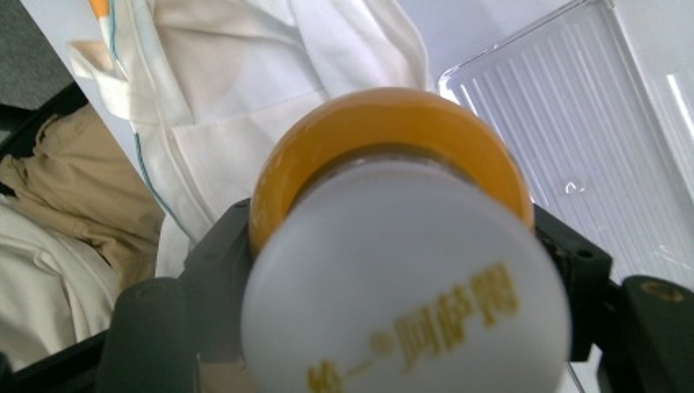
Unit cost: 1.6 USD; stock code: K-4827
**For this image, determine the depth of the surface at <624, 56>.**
Maybe 264 millimeters.

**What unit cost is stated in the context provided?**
1.6 USD

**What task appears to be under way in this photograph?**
A container with a white lid appears to be being picked up or moved.

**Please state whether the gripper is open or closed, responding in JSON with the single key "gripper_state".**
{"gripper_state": "closed"}

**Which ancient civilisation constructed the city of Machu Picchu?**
The Inca civilisation

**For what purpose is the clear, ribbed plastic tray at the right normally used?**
It is normally used to hold or organise items.

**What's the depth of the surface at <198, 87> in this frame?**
304 millimeters, roughly.

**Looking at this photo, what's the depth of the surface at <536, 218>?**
Its depth is about 89 millimeters.

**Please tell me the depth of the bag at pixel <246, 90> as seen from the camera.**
That's 303 millimeters.

